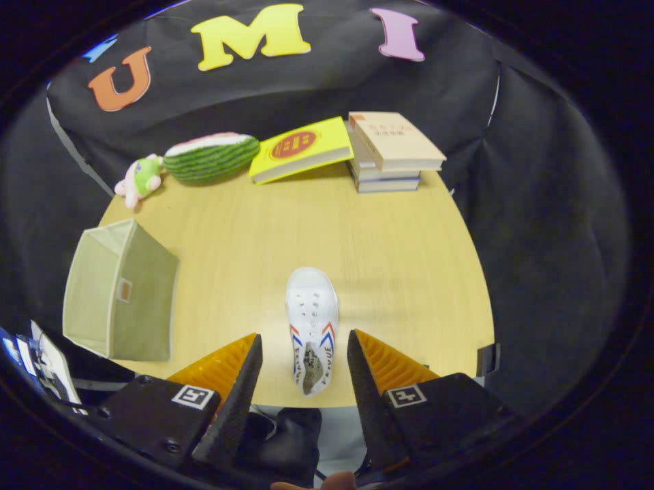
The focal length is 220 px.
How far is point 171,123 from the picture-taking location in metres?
0.555

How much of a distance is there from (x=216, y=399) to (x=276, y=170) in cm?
54.3

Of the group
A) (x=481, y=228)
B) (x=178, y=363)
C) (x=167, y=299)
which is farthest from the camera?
(x=481, y=228)

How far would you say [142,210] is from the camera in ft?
1.720

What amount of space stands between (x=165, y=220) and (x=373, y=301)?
0.572m

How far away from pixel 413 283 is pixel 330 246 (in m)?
0.189

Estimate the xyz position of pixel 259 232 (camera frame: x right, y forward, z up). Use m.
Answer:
(-0.148, 0.478, 0.033)

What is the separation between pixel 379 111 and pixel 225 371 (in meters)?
0.849

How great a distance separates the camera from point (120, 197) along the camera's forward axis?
1.882ft

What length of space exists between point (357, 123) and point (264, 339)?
0.618 meters

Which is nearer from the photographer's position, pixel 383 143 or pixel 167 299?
pixel 167 299

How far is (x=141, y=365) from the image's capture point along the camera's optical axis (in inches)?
11.11

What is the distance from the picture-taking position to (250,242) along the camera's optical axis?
0.463 meters

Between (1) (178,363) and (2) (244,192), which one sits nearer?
(1) (178,363)

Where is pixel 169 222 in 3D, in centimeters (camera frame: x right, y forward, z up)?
(-41.8, 49.2, 7.4)

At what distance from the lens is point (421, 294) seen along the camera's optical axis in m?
0.397

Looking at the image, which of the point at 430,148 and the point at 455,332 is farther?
the point at 430,148

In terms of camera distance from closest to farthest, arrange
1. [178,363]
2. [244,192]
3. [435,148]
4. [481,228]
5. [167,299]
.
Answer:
1. [178,363]
2. [167,299]
3. [435,148]
4. [244,192]
5. [481,228]

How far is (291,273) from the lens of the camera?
16.76 inches

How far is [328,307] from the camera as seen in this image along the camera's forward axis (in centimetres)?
32.6

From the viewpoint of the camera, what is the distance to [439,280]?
1.346 feet

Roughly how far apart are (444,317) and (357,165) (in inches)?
16.40

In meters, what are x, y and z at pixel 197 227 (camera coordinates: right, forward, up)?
(-0.314, 0.482, 0.052)
